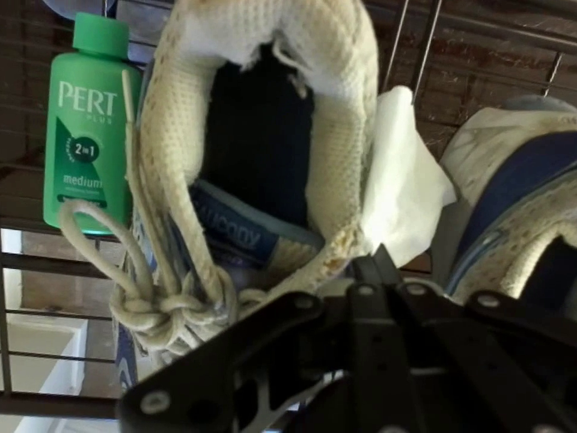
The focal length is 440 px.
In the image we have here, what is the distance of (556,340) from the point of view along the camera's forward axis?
0.104m

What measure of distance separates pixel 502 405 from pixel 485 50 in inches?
21.19

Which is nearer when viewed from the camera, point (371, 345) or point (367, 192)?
point (371, 345)

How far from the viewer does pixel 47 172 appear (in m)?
0.198

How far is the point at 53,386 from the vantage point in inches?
50.51

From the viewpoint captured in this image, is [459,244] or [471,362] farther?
[459,244]

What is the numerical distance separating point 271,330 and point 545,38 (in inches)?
15.96

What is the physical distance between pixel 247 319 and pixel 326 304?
2.7cm

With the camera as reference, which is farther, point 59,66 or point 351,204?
point 59,66

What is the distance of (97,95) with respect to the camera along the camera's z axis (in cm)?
19.0

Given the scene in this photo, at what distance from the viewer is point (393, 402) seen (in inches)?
3.01

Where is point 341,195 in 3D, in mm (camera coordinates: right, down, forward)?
(18, -7, 148)

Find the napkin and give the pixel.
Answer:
(404, 186)

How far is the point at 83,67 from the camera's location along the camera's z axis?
0.188 meters

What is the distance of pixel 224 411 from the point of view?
86mm

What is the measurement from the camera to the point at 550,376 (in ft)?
0.349

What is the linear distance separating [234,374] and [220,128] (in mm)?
92

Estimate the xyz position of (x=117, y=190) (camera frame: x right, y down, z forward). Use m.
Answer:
(-0.079, -0.012, 0.204)
